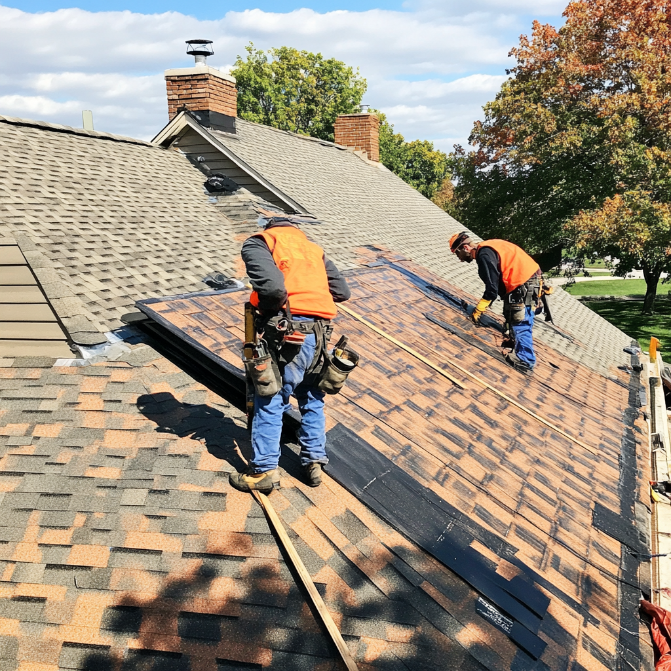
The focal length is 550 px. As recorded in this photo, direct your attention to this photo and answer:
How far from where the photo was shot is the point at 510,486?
4.46m

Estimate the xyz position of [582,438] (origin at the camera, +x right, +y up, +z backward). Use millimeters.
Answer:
(2686, -1121, -6008)

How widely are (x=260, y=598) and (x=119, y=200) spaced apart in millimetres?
6328

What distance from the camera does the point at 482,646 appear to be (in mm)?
2816

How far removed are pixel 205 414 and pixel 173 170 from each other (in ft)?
23.0

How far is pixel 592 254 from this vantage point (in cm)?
2264

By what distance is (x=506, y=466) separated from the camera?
4.72m

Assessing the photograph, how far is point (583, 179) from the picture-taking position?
20141mm

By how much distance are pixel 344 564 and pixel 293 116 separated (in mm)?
43796

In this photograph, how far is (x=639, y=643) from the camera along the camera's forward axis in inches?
133

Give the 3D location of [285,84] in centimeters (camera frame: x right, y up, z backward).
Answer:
(-389, 1949, -4291)

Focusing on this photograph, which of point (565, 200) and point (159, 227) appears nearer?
point (159, 227)

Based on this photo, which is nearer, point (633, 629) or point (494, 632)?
point (494, 632)

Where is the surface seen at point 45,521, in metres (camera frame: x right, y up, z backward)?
(-1.70, -1.10, -3.25)

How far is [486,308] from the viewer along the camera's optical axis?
26.6 ft

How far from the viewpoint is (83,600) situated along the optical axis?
281cm

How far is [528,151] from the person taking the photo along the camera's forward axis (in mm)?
20797

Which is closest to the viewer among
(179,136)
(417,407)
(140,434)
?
(140,434)

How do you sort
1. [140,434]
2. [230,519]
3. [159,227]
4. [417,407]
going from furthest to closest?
[159,227], [417,407], [140,434], [230,519]

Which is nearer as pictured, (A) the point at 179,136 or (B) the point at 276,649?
(B) the point at 276,649

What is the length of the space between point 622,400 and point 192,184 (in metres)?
7.74

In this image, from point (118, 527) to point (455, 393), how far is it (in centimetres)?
361

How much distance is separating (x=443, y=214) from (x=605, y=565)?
15964 millimetres
